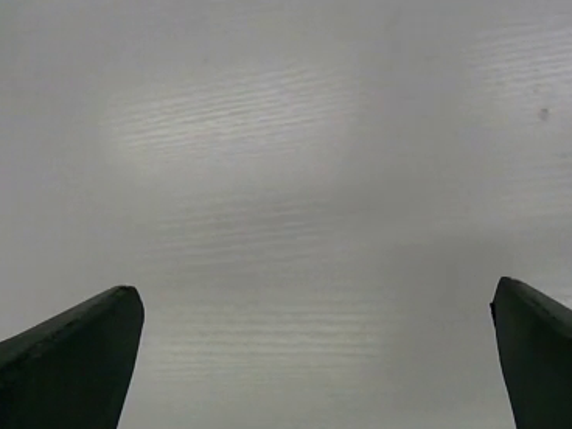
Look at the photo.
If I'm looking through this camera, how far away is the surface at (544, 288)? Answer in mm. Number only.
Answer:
282
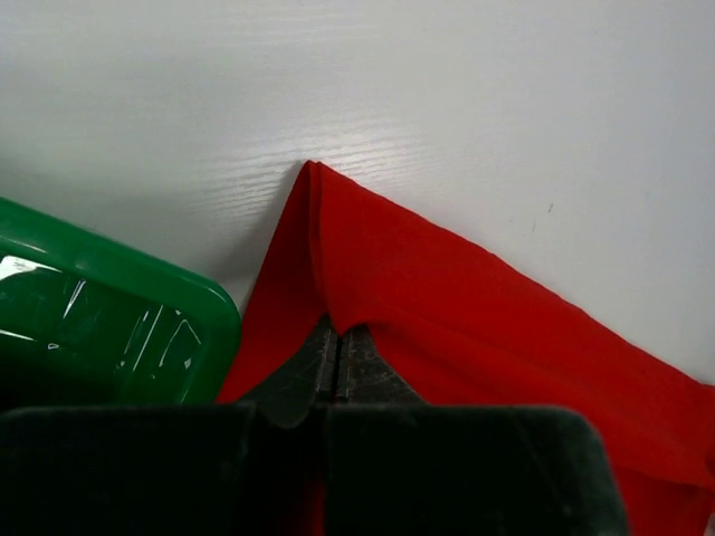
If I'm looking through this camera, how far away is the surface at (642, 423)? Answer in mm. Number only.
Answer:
362
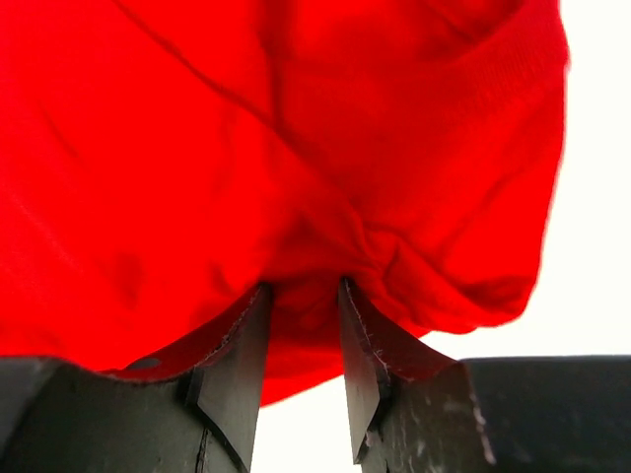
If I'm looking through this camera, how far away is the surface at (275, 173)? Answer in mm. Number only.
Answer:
126
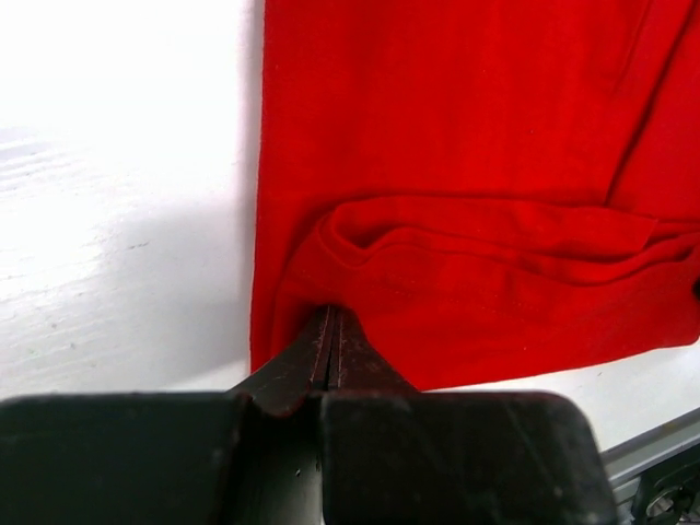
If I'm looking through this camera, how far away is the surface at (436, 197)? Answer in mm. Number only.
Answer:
142
